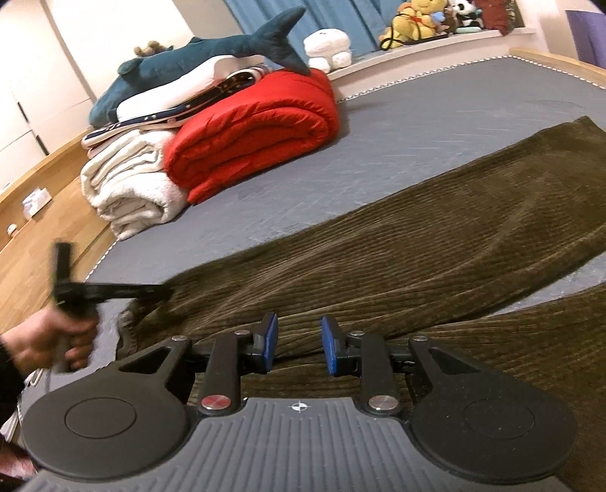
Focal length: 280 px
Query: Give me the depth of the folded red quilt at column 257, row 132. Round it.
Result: 0.79 m
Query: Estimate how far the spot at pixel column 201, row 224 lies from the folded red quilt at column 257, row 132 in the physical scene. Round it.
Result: 0.32 m
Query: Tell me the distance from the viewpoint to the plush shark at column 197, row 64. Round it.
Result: 0.82 m
